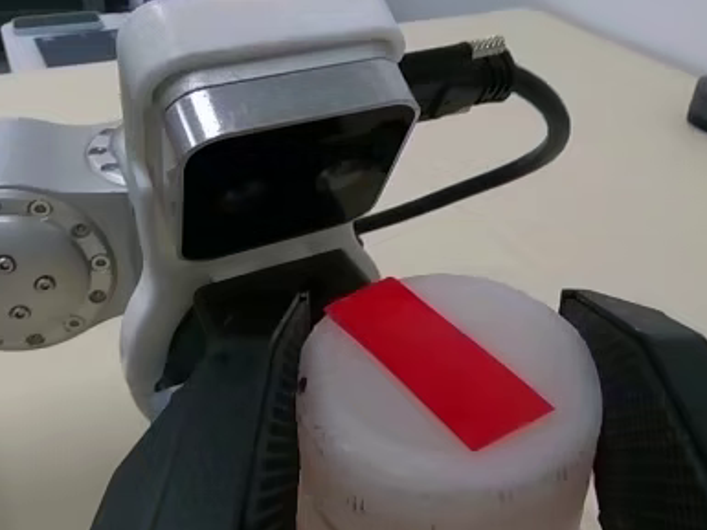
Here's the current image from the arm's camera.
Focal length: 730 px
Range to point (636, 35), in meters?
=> About 0.728 meters from the camera.
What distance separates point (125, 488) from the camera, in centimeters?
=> Approximately 6.6 centimeters.
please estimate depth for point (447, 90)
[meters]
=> Depth: 0.148 meters.
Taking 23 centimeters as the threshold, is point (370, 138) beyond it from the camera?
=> no
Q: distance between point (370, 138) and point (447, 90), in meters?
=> approx 0.032 meters
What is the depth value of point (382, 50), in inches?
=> Approximately 4.7 inches.
